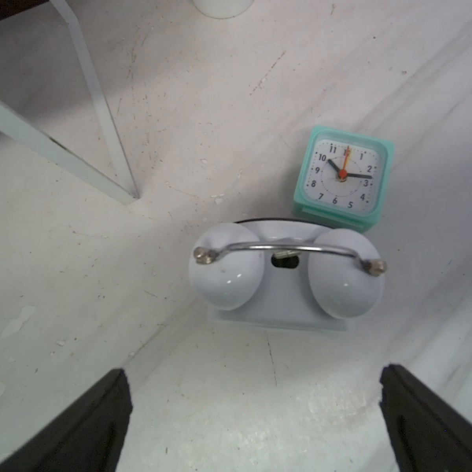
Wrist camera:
**vertical distance from gripper axis to the mint green square alarm clock (gripper frame)? Use centimetres.**
Up: 2.8 cm

**How far apart sideways are the gripper tips and the mint green square alarm clock, and in what direction? Use centimetres.**
Right: 6.0 cm

**Along the approach direction, how far is the mint green square alarm clock past the fingertips? Use centimetres.**
About 11.9 cm

